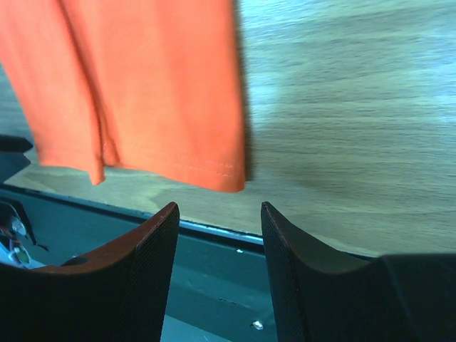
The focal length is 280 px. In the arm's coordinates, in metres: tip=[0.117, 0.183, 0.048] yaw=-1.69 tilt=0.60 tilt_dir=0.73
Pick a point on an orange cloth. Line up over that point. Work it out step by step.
Orange cloth: at (124, 83)
Going straight down, the gripper lands at: (238, 187)
Gap right in the image ≈ -0.086 m
Gap up in the image ≈ 0.053 m
Image right, in the arm's axes = (cos(yaw), sin(yaw)) = (cos(-1.69), sin(-1.69)) = (-0.119, -0.993)
Image up, in the arm's axes = (-sin(yaw), cos(yaw)) = (0.993, -0.119)
Move = gap right * image right + gap up * image up = -0.086 * (-0.119, -0.993) + 0.053 * (0.993, -0.119) = (0.063, 0.079) m
Target = tip + move = (0.117, 0.183) + (0.063, 0.079) = (0.180, 0.262) m
Distance to move = sqrt(0.063^2 + 0.079^2) = 0.101 m
Lined up to begin with (within 0.02 m)? 0.101 >= 0.02, so no
